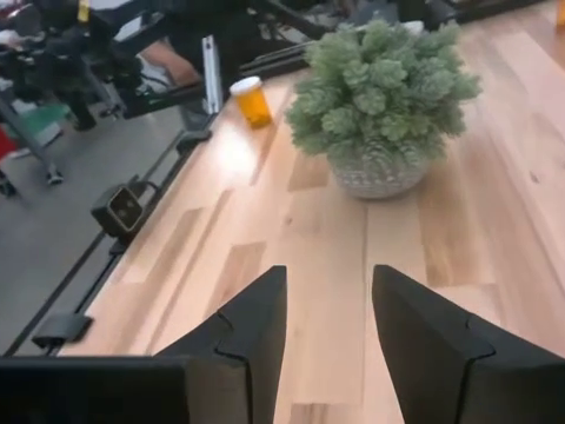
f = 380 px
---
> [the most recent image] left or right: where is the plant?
right
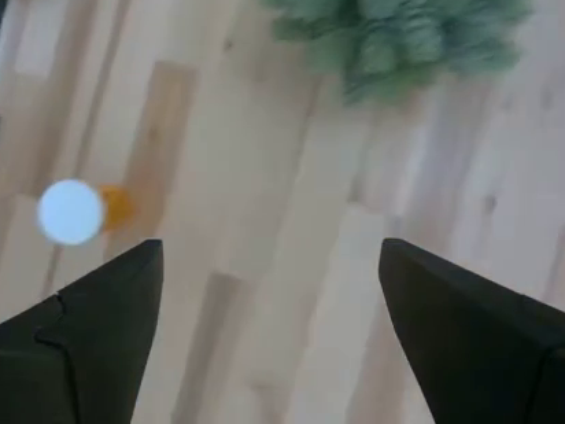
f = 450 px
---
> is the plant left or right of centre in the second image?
right
